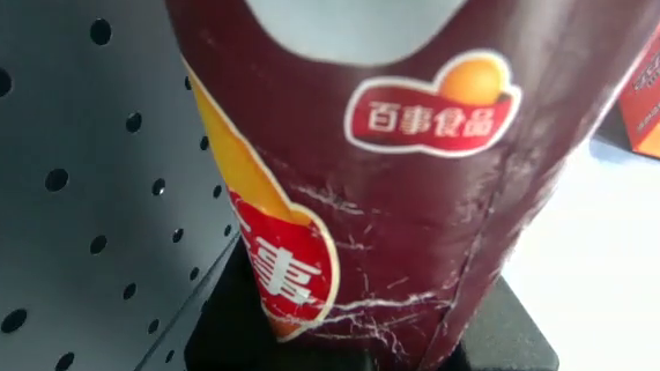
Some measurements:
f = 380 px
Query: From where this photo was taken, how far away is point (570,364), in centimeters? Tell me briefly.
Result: About 19.8 centimeters.
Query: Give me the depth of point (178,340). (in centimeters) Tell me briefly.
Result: The depth is 16.0 centimeters.
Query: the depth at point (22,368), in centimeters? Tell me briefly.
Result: It's about 9.5 centimeters away.
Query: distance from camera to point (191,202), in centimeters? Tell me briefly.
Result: I'd estimate 14.3 centimeters.
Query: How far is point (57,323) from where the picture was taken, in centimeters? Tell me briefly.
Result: That's 10.2 centimeters.
